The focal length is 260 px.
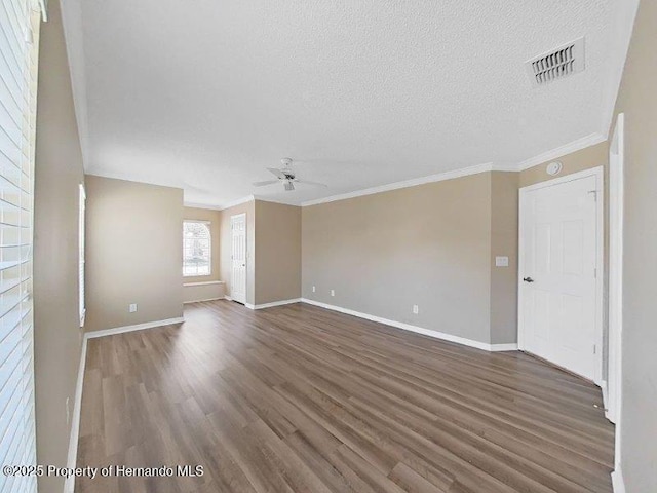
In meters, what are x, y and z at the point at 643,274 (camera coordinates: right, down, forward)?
(1.32, 0.12, 1.10)

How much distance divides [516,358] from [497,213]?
5.93 feet

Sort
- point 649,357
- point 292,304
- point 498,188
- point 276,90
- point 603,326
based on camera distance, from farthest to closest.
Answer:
point 292,304 → point 498,188 → point 603,326 → point 276,90 → point 649,357

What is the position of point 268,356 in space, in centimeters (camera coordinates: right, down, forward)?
(-73, 133, 317)

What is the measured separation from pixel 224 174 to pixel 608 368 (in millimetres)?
4777

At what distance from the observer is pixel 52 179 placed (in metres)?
1.19

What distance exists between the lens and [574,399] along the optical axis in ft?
7.70

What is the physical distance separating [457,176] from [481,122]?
4.84 feet

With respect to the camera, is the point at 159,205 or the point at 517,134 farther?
the point at 159,205

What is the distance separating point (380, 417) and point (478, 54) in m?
2.57

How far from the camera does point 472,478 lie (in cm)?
155

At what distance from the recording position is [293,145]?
2.84 metres

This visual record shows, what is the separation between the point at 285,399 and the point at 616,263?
2659mm

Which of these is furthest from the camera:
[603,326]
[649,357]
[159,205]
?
[159,205]

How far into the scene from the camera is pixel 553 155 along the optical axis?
9.73 ft

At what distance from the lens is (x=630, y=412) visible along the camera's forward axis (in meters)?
1.26

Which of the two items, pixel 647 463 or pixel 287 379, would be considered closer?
pixel 647 463

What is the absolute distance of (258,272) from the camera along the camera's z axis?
558 centimetres

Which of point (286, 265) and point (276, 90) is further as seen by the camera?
point (286, 265)

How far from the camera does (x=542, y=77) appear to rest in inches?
67.4

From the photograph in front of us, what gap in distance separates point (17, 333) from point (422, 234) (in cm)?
417

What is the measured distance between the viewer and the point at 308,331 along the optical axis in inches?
165

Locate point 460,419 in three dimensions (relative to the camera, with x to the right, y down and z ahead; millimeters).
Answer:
(1034, 1356, 2055)
